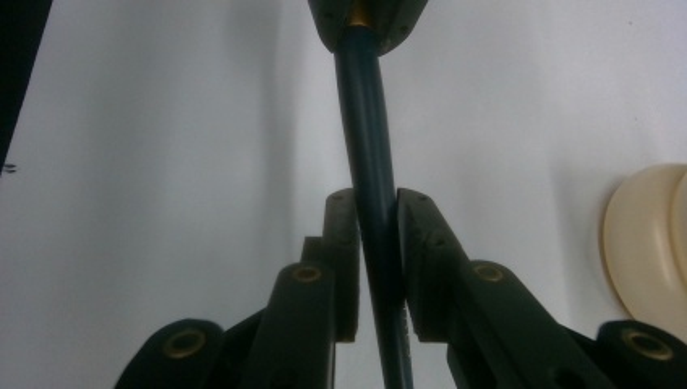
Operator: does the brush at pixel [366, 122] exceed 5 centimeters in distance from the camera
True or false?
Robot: True.
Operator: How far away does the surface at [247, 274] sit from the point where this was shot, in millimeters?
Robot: 129
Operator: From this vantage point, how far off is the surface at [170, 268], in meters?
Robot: 0.121
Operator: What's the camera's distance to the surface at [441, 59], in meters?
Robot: 0.187
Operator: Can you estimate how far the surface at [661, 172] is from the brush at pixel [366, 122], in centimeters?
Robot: 17.5
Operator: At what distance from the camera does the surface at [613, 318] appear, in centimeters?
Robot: 19.4
